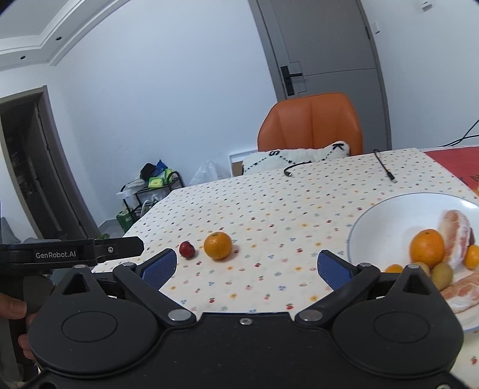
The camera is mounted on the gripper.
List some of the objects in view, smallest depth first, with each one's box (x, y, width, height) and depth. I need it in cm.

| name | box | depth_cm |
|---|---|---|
| orange fruit | [410, 229, 35, 39] | 16.0 |
| white plate | [348, 193, 131, 139] | 22.6 |
| orange fruit | [204, 232, 28, 28] | 29.2 |
| orange leather chair | [257, 93, 106, 62] | 90.0 |
| white patterned cushion | [242, 141, 108, 33] | 94.8 |
| gray door | [254, 0, 136, 152] | 135.3 |
| white plastic bag | [189, 160, 30, 26] | 170.2 |
| black metal cart | [121, 171, 64, 51] | 192.1 |
| white plastic bag | [116, 178, 31, 22] | 192.3 |

